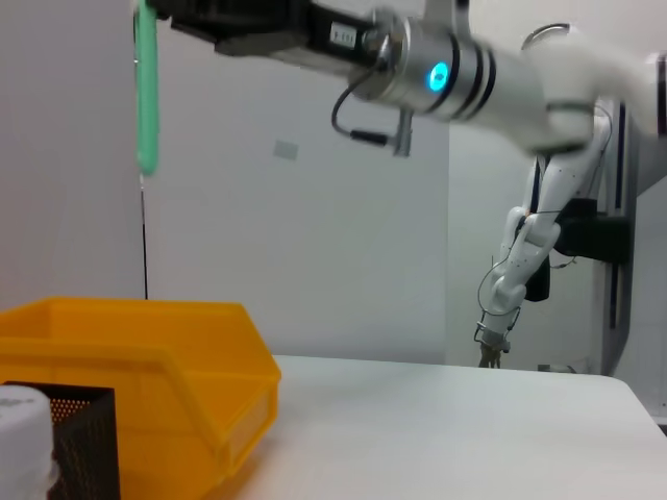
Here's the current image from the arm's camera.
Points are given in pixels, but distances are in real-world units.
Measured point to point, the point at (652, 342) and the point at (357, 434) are 1660 mm apart.
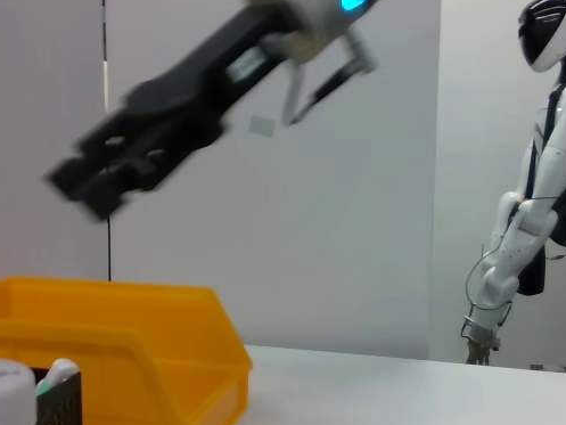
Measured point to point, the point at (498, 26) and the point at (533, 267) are 910 mm apart.
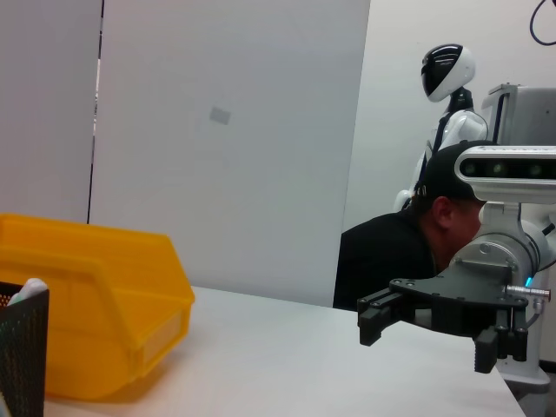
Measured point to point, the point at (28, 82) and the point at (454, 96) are 1669 mm apart.
